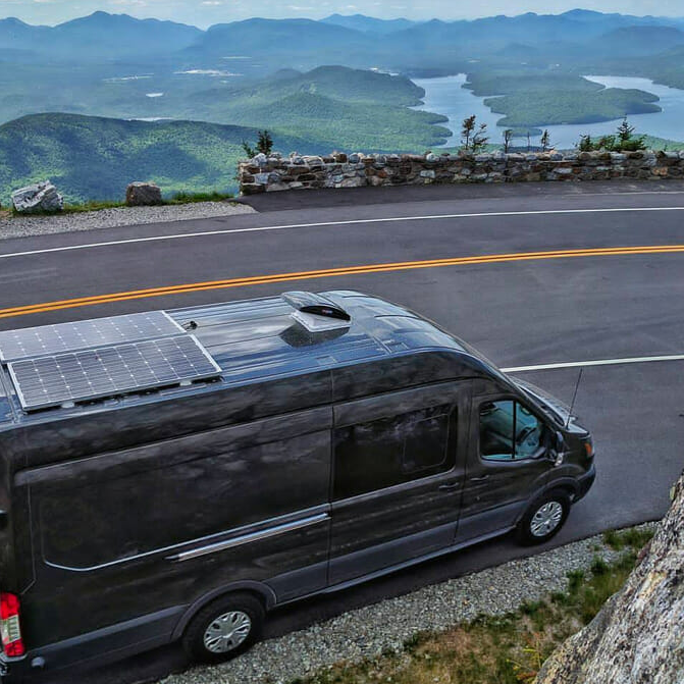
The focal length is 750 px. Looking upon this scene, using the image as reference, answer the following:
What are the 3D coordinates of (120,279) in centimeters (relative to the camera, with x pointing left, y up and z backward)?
(421, 118, -1418)

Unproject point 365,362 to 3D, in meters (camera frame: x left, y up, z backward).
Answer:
(-0.19, -0.16, -6.03)

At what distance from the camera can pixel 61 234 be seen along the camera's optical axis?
55.5 feet

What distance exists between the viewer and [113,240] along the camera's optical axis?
1658 centimetres

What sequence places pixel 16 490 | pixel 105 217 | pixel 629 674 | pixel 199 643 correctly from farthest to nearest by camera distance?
pixel 105 217
pixel 199 643
pixel 16 490
pixel 629 674

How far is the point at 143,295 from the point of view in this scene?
44.2ft

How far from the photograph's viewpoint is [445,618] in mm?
6747

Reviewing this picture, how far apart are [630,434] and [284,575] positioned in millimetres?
5645

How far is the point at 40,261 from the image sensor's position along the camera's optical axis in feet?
49.4

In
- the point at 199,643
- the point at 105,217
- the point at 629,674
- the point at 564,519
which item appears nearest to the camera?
the point at 629,674

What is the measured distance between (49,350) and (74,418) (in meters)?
0.96

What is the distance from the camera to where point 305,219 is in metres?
18.5

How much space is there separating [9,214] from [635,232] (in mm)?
15401

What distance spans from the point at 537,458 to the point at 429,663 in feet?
7.20

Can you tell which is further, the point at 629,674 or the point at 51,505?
the point at 51,505

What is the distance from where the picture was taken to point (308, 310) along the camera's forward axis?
6.43 meters

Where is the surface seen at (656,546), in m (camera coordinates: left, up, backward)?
(-1.55, -1.01, -3.70)

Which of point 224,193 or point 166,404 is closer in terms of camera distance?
point 166,404

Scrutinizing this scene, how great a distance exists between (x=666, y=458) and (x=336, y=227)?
408 inches

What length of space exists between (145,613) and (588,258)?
13.4m

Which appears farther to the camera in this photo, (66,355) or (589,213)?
(589,213)

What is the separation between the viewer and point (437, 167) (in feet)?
73.4

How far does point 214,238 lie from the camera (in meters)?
16.9
